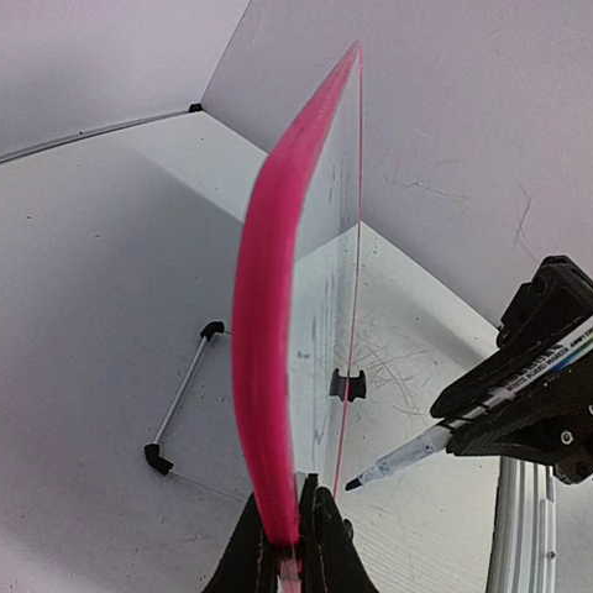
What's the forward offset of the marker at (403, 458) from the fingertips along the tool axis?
~3.8 cm.
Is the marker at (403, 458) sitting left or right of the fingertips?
Right.
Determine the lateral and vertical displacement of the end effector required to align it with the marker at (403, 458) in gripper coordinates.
Right by 3.9 cm, down by 2.9 cm.
